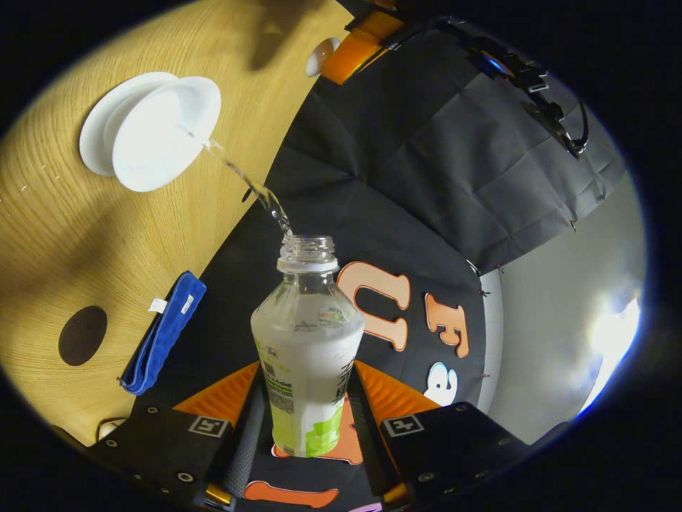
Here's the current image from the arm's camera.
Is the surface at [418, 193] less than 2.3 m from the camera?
Yep

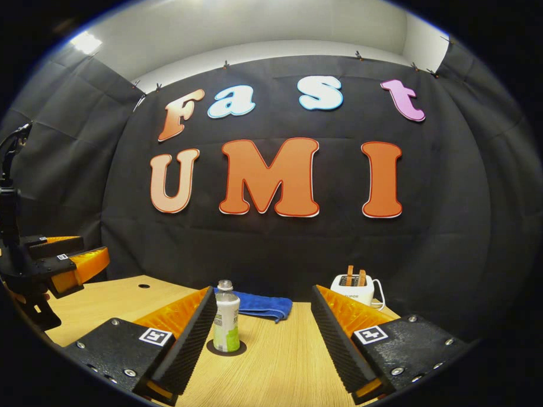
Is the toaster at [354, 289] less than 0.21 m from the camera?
Nope

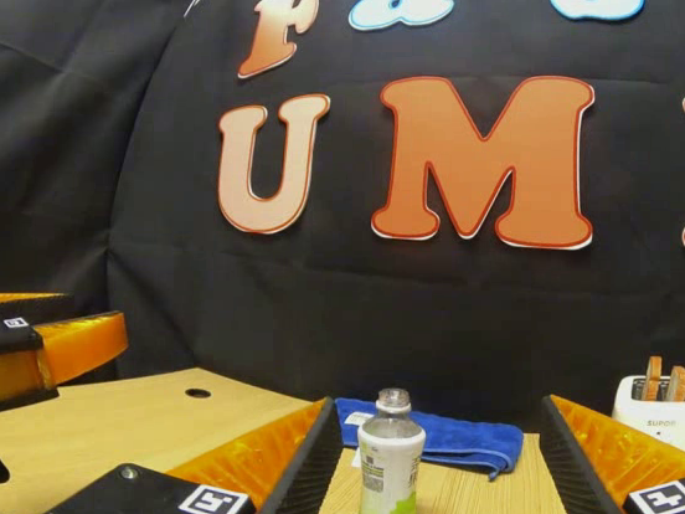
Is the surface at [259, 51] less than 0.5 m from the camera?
Nope

